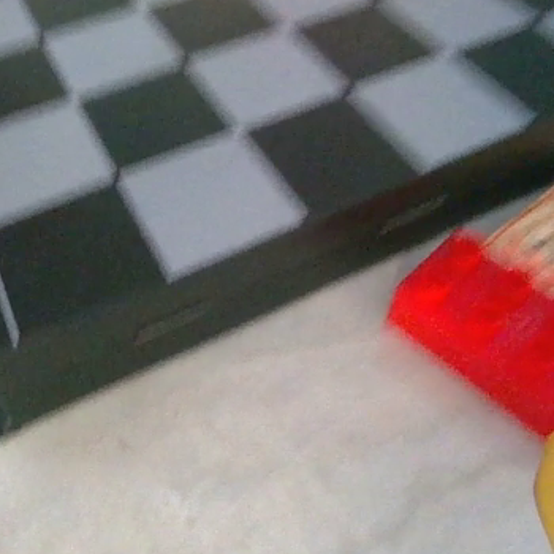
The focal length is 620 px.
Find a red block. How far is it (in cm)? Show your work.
Pixel: (521, 344)
Edges: (488, 393), (549, 296)
Apparent size = √((549 − 488)² + (393 − 296)²) = 115 px
Physical size ≈ 3.1 cm
Depth = focal length × physical size ÷ apparent size = 620 × 3.1 ÷ 115 = 16.7 cm
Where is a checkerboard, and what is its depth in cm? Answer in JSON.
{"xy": [244, 122], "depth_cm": 19.1}
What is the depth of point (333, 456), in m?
0.167
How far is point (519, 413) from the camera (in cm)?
16.6
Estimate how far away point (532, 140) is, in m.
0.188
